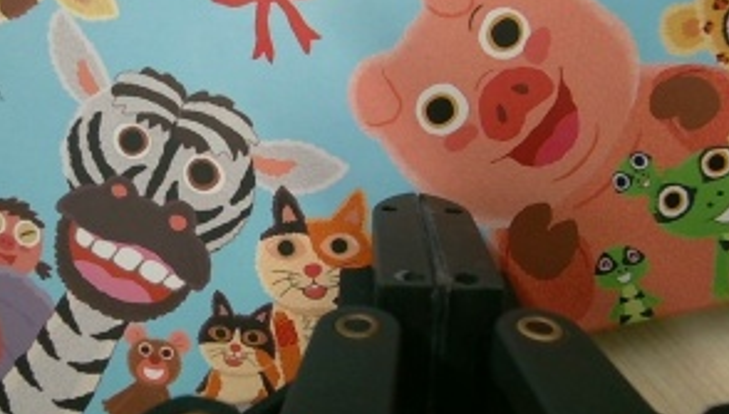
Camera distance of the spot at column 172, row 127?
10.3 centimeters

Camera distance of the cover at column 333, row 60?
9.9 centimeters

Camera distance of the spot at column 437, row 68?
9.9 centimeters

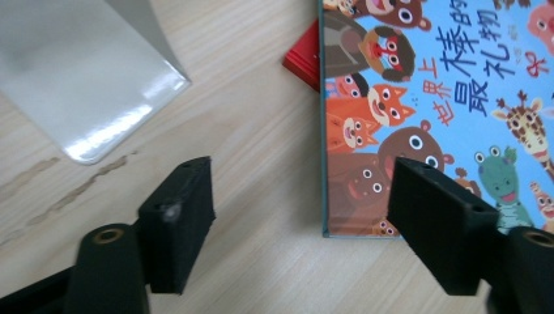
Camera distance of the red book at column 302, row 58?
20.6 centimeters

Camera distance of the spot at column 303, row 28?
22.5 centimeters

Camera distance of the spot at column 269, row 302?
17.2 centimeters

